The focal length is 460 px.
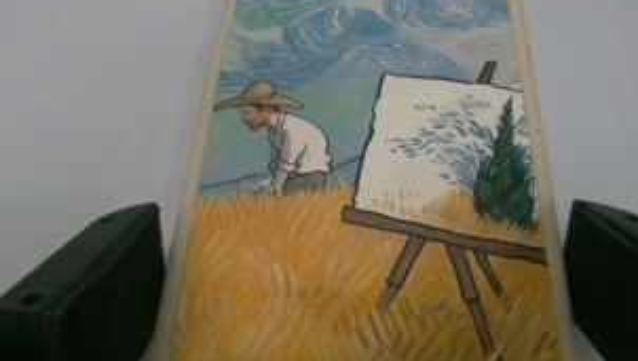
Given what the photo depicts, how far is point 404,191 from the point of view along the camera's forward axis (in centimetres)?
9.7

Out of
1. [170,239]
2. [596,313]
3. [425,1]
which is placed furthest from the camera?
[425,1]

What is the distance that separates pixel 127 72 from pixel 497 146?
0.099 m

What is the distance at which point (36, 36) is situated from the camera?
13.4 centimetres

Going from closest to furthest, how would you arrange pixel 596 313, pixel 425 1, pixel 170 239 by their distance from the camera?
pixel 596 313 < pixel 170 239 < pixel 425 1

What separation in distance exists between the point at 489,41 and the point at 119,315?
102 millimetres

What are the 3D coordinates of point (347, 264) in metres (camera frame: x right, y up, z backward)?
(0.006, -0.017, -0.090)

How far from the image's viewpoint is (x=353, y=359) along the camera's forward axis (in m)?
0.083

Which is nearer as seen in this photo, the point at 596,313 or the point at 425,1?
the point at 596,313

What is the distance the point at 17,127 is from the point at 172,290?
0.230 feet

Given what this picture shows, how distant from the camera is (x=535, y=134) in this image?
10.1 centimetres

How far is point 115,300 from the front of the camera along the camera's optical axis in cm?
6.8

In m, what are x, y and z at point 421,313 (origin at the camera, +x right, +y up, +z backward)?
(0.019, -0.025, -0.086)

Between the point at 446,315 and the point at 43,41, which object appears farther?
the point at 43,41

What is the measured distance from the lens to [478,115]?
106 millimetres

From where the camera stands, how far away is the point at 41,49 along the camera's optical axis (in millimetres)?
132

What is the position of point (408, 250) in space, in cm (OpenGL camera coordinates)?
(1.8, -1.4, -9.2)

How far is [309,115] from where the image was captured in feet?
0.347

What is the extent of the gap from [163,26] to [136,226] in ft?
0.260

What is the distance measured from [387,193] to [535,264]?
3.2 cm

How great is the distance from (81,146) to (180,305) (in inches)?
2.23

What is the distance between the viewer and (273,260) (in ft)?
0.298

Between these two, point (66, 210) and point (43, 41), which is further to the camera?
point (43, 41)
